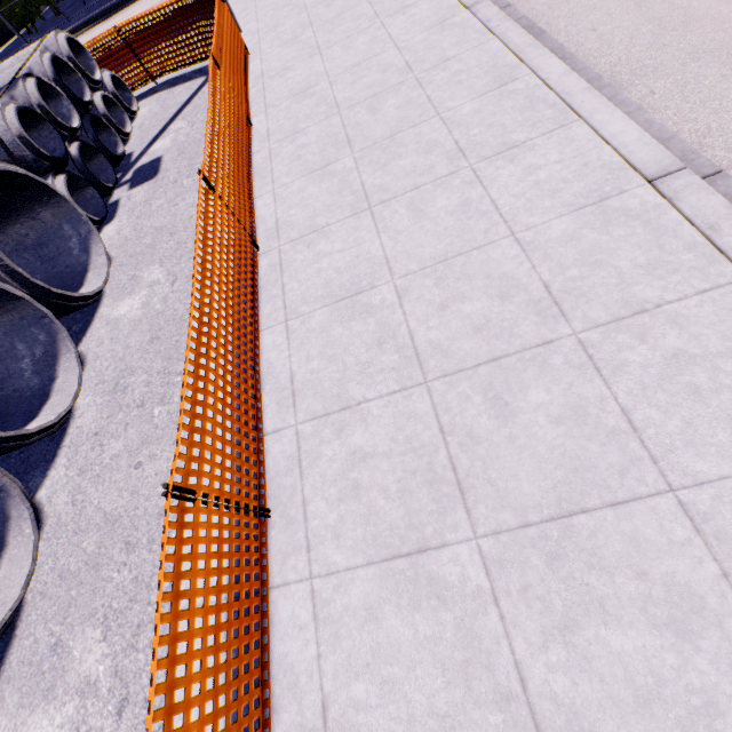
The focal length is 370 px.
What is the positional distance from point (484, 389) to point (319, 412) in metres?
1.46

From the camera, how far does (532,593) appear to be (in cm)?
228

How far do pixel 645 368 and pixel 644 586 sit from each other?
56.4 inches

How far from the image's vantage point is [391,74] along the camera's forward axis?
5.82 m

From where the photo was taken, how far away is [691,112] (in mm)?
3941

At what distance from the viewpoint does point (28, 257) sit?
20.4 feet

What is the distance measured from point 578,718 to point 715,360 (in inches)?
94.5

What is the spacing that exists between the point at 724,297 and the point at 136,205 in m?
8.51

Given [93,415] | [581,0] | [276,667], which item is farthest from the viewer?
[581,0]

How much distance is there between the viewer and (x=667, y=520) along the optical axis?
224cm

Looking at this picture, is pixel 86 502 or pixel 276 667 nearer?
pixel 276 667

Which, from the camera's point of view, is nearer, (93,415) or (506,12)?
(93,415)

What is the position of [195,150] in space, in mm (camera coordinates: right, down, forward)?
(-3358, -4234, 7188)

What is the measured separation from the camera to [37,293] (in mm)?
4848

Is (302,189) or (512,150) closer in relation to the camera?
(512,150)

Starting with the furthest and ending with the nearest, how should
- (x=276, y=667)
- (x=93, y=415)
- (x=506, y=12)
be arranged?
(x=506, y=12) → (x=93, y=415) → (x=276, y=667)

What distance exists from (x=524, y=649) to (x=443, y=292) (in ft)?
9.09

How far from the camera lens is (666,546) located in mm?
2184

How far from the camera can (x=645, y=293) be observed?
2924 mm

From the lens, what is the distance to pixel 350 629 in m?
2.50

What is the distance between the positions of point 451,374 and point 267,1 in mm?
12201

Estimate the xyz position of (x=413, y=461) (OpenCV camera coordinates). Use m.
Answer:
(0.37, 0.75, 2.89)

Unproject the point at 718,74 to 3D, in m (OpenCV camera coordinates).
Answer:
(3.91, -3.23, 4.06)
